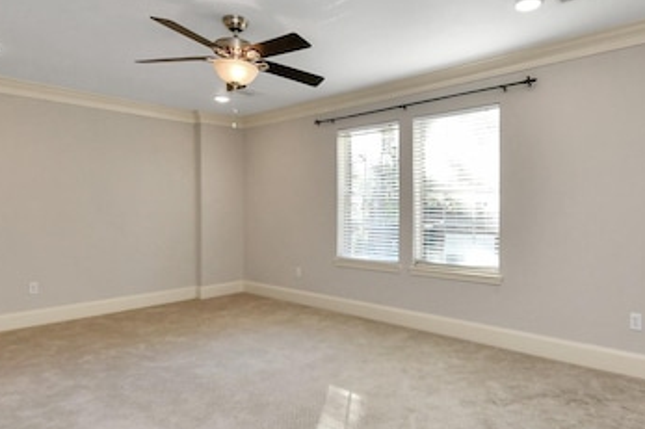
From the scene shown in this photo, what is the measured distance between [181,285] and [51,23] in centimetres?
368

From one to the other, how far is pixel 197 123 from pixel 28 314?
2.84m

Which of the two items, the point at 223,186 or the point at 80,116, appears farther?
the point at 223,186

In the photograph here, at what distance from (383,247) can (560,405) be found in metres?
2.56

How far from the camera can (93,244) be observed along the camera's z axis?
565 cm

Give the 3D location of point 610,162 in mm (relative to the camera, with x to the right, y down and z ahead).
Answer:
(2108, -380, 3275)

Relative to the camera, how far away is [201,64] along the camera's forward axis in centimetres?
417

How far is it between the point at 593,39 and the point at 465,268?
2133mm

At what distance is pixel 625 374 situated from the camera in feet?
10.5

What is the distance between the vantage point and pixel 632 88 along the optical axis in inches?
124

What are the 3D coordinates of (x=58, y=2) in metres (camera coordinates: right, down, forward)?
(-1.58, -1.29, 3.08)

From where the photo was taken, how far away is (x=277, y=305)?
593 centimetres

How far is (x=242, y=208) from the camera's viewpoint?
6850 millimetres

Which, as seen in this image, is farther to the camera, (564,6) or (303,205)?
(303,205)

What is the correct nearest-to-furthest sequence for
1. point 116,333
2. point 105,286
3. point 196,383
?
point 196,383, point 116,333, point 105,286

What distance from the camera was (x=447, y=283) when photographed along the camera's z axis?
441cm

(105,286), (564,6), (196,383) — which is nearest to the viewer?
(564,6)

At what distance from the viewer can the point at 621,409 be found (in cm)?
270

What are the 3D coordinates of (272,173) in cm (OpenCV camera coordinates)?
(-62, -54, 640)

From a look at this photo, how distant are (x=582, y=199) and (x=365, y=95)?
8.24 feet

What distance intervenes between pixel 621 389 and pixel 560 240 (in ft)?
3.68

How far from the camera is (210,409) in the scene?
3.01 metres
